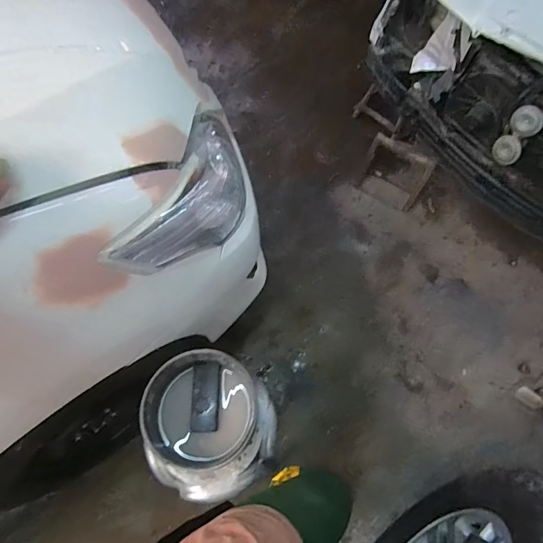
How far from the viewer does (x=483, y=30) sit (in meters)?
1.28

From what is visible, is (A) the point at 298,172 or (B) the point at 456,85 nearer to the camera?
(B) the point at 456,85

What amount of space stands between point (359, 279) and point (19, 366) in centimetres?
138.4

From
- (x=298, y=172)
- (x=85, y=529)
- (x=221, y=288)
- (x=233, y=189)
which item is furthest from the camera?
(x=298, y=172)

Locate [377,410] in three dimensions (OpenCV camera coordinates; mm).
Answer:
(396, 521, 1467)

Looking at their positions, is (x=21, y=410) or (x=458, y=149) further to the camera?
(x=458, y=149)

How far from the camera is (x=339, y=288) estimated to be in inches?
68.51

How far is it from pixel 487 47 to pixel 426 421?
4.353 ft

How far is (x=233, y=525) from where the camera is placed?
548 millimetres

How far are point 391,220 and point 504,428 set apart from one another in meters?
0.98

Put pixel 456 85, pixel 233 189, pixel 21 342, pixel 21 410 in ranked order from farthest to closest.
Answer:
pixel 456 85 > pixel 233 189 > pixel 21 410 > pixel 21 342

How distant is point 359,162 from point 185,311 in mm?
1459

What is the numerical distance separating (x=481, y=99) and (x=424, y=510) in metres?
1.39

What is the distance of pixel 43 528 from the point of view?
1.29 m

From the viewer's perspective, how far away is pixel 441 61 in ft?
5.45

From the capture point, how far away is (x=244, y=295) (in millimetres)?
1181

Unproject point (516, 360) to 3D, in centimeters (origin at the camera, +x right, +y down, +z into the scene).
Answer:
(99.4, 36.1, 159.3)

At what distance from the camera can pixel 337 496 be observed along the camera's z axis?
30.92 inches

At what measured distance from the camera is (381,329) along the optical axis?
5.455 ft

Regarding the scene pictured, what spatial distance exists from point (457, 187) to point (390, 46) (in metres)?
0.72

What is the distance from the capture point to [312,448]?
55.54 inches

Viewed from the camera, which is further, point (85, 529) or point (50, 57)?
point (85, 529)

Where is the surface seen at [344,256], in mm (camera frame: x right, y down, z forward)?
(329, -66, 1776)
